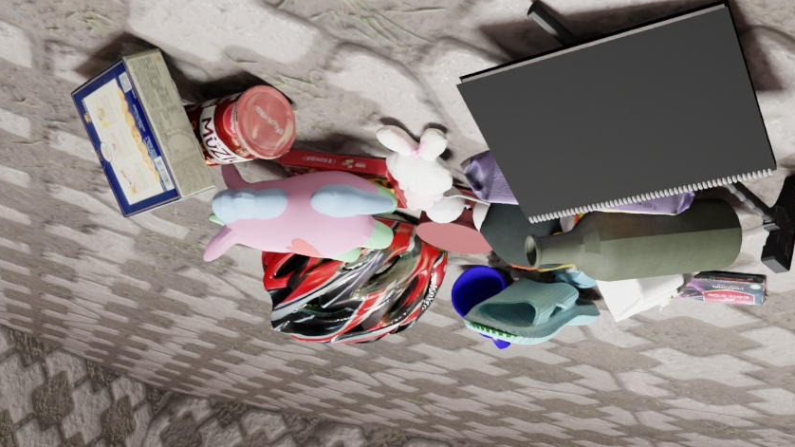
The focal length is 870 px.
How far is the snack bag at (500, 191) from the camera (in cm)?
78.6
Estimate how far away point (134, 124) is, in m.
0.852
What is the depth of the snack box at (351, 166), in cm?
99.5
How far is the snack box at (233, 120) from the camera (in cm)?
87.7
